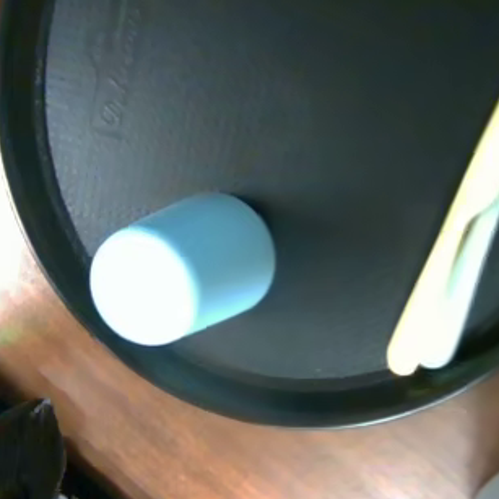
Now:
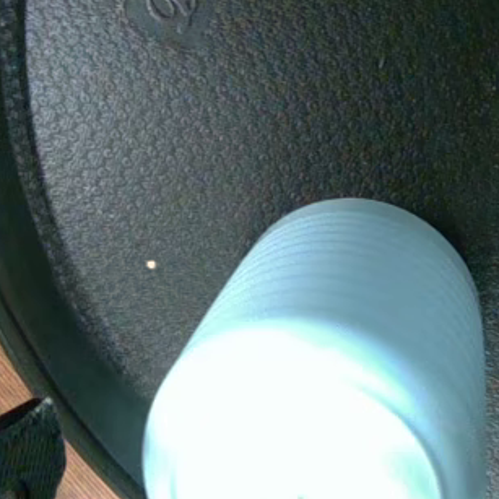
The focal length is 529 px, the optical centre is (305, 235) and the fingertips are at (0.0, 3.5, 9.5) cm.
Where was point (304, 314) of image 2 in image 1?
[146, 229]
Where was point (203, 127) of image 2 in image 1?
[135, 171]
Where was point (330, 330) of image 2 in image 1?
[152, 233]
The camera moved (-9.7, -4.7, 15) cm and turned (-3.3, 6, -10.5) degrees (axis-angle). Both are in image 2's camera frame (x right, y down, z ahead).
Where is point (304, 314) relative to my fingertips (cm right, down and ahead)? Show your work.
Match in image 1: (146, 229)
Lens distortion: small
Without the rotation = (146, 229) rotated by (3.3, -6, 10.5) degrees = (90, 162)
Shift in x = 90 - 304 = -214 px
Pixels from centre = 90 - 305 = -215 px
Depth = (focal length * move right - pixels from centre * move ahead) / shift = (529 * (-9.7) - (-215) * 15) / (-214) = (-5131.3 - (-3225)) / (-214) = -1906.3 / (-214) = 8.9 cm
Right of the camera = (x - centre x) * depth / focal length = (304 - 305) * 8.9 / 529 = 0.0 cm
Down from the camera = (y - centre y) * depth / focal length = (314 - 235) * 8.9 / 529 = 1.3 cm
From the fingertips = (right, down, depth) - fingertips = (0.0, 1.3, 8.9) - (0.0, 3.5, 9.5) = (0.0, -2.2, -0.6) cm
Between the fingers? no
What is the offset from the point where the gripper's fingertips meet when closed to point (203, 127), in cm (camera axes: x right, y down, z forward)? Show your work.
Match in image 1: (135, 171)
Lens distortion: small
Without the rotation = (135, 171) rotated by (3.3, -6, 10.5) degrees = (88, 100)
Shift in x = 88 - 203 = -115 px
Pixels from centre = 88 - 305 = -217 px
Depth = (focal length * move right - pixels from centre * move ahead) / shift = (529 * (-9.7) - (-217) * 15) / (-115) = (-5131.3 - (-3255)) / (-115) = -1876.3 / (-115) = 16.3 cm
Right of the camera = (x - centre x) * depth / focal length = (203 - 305) * 16.3 / 529 = -3.1 cm
Down from the camera = (y - centre y) * depth / focal length = (127 - 235) * 16.3 / 529 = -3.3 cm
From the fingertips = (right, down, depth) - fingertips = (-3.1, -3.3, 16.3) - (0.0, 3.5, 9.5) = (-3.1, -6.8, 6.8) cm
Between the fingers? no
